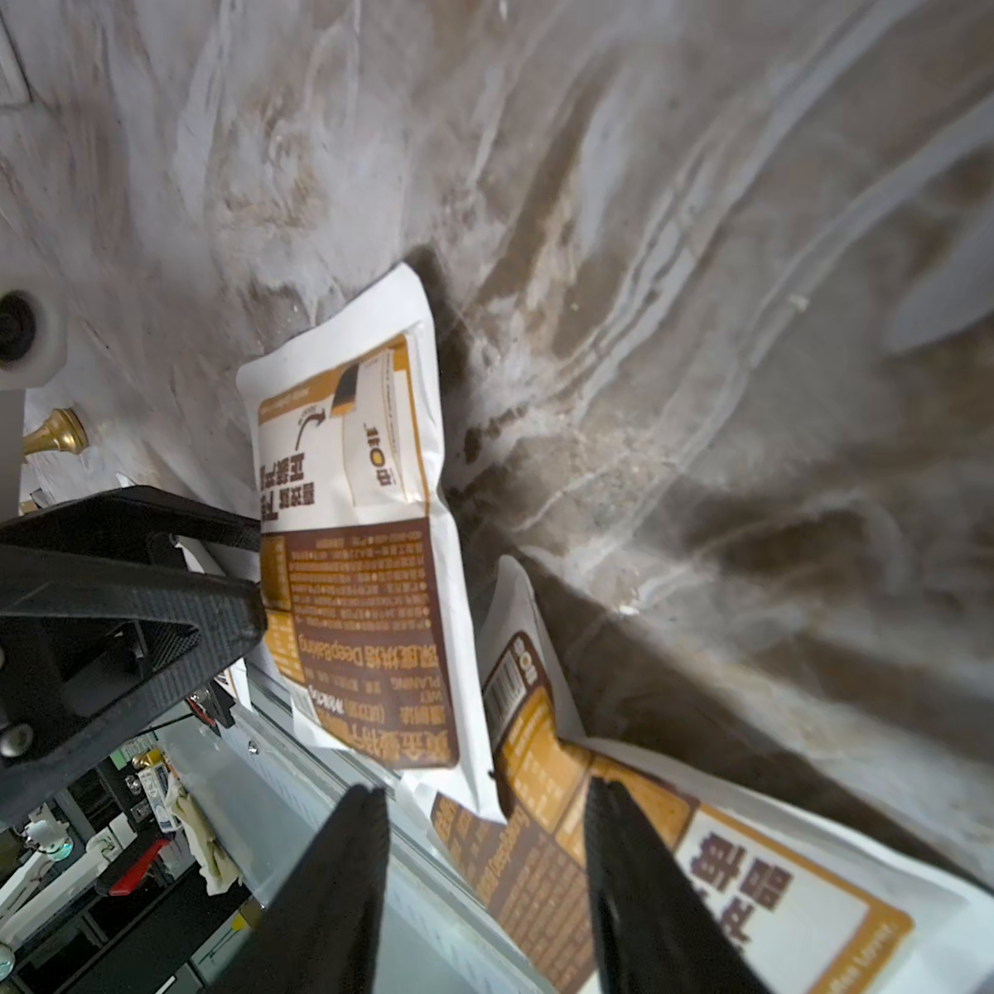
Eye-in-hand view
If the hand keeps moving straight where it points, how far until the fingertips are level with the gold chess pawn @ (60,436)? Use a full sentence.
Along where the gripper points, the separation between its tips and the gold chess pawn @ (60,436) is 26.3 centimetres.
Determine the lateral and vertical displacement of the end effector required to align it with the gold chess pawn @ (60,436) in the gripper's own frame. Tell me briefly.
Shift 27.1 centimetres left and 3.8 centimetres down.
